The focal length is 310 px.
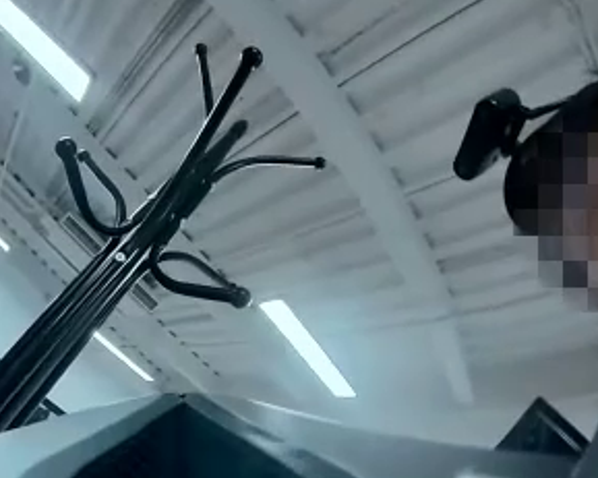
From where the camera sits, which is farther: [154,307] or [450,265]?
[154,307]

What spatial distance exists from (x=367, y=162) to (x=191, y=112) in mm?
1144

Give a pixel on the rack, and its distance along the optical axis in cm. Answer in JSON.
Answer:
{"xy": [121, 267], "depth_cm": 27.6}

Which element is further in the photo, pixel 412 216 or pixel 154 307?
pixel 154 307

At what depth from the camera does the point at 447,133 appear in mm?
1723

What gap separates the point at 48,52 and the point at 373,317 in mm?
3013

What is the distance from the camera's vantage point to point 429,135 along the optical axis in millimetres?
1755

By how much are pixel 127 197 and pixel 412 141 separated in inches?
82.28

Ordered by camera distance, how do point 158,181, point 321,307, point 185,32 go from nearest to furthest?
point 185,32
point 158,181
point 321,307

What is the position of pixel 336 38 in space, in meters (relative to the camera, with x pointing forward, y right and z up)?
(1.505, 0.249, 1.007)

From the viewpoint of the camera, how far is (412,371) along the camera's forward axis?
3175 mm

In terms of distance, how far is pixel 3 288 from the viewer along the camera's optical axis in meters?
3.28

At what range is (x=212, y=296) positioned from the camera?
0.30m

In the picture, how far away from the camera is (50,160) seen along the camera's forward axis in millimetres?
2330

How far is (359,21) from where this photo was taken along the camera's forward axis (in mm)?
1438

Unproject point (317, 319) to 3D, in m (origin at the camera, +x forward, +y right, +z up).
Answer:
(3.015, 0.192, -0.755)

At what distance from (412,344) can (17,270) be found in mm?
5393

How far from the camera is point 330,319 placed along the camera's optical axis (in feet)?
9.72
